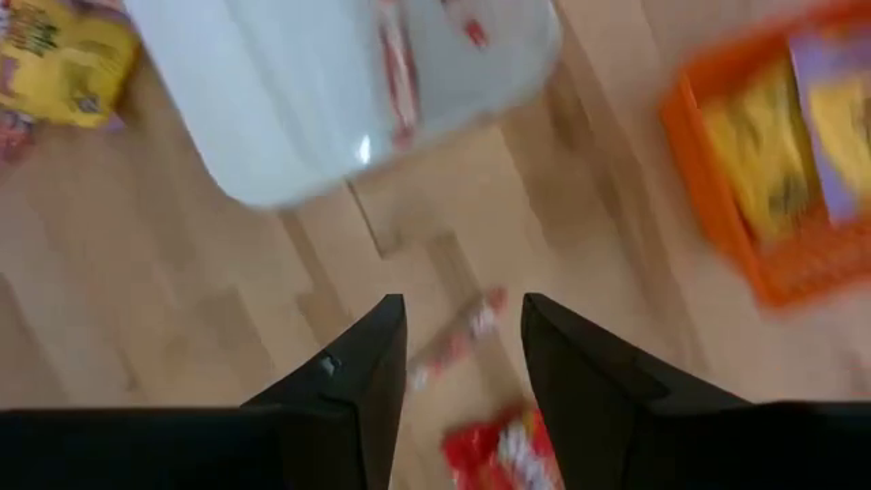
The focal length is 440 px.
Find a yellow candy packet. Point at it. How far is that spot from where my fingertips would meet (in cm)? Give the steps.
Where the fingertips would meet: at (476, 319), depth ≈ 10.9 cm
Yellow candy packet: at (754, 127), depth ≈ 20.7 cm
Forward = object depth - fingertip depth = 20.7 - 10.9 = 9.8 cm
Right of the fingertips ≈ 14.1 cm
Down from the fingertips ≈ -7.4 cm
Total distance = sqrt(forward^2 + right^2 + down^2) = sqrt(9.8^2 + 14.1^2 + (-7.4)^2) = 18.7 cm
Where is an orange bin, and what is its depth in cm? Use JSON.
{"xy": [818, 260], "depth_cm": 19.5}
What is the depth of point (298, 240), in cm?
25.2
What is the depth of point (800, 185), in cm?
20.8
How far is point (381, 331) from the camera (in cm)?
8.3
